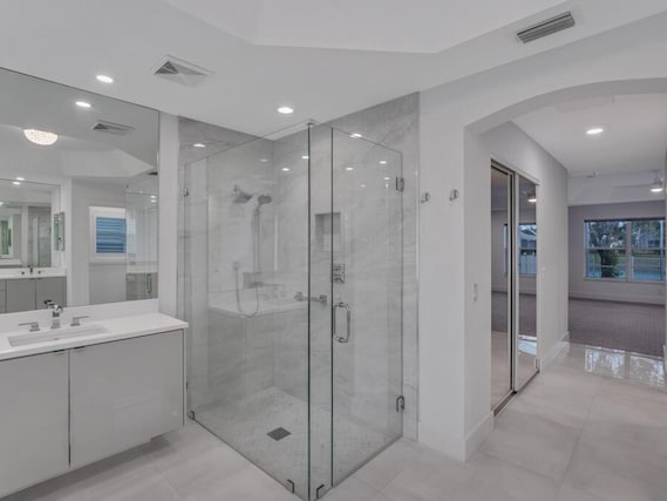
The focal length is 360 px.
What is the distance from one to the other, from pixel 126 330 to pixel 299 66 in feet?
6.75

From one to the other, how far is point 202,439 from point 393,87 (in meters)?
2.95

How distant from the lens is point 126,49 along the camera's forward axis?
6.70ft

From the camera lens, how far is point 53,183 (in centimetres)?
265

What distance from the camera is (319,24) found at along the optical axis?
1.96 m

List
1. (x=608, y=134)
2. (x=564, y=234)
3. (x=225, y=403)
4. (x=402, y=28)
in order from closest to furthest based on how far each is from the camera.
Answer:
(x=402, y=28) < (x=225, y=403) < (x=608, y=134) < (x=564, y=234)

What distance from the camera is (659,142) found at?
406 centimetres

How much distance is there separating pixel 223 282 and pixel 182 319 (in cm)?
46

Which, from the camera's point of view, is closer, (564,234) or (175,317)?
(175,317)

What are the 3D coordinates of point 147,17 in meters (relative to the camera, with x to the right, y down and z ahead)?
(-0.88, -1.11, 1.75)

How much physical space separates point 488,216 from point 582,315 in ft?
20.8

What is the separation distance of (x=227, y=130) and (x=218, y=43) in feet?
4.89

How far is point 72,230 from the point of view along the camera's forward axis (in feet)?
8.91

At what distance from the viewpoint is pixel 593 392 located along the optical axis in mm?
3491

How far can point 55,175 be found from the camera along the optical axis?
2658mm

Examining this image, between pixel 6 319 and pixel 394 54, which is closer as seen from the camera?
pixel 394 54

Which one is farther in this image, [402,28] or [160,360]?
[160,360]

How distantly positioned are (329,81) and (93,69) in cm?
147

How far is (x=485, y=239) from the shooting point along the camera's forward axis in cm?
275

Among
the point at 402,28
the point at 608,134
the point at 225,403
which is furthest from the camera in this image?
the point at 608,134

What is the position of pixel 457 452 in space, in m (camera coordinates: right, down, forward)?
(0.85, 1.37, 2.42)

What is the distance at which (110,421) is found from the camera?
2.33 metres

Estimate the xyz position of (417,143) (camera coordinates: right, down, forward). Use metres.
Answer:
(0.63, -0.79, 2.65)
